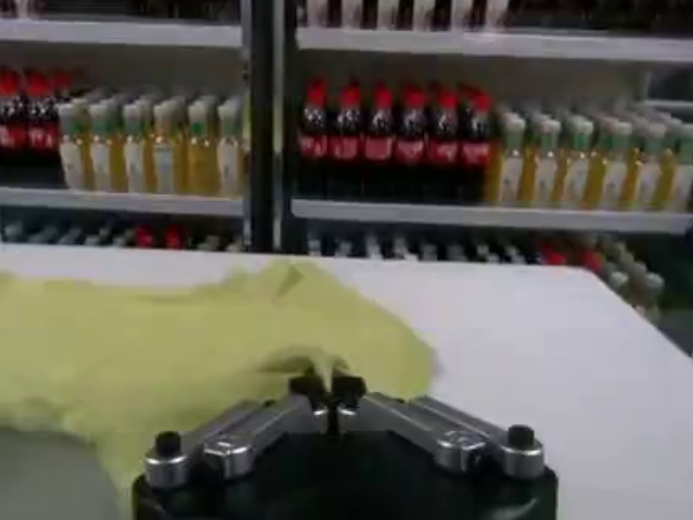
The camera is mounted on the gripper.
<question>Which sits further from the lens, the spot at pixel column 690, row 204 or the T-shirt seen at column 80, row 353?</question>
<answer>spot at pixel column 690, row 204</answer>
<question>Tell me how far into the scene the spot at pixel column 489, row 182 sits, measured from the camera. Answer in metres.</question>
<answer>1.23</answer>
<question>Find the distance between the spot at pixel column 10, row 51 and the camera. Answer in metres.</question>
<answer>1.39</answer>
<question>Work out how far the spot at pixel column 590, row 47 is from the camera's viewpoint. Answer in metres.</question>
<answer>1.11</answer>
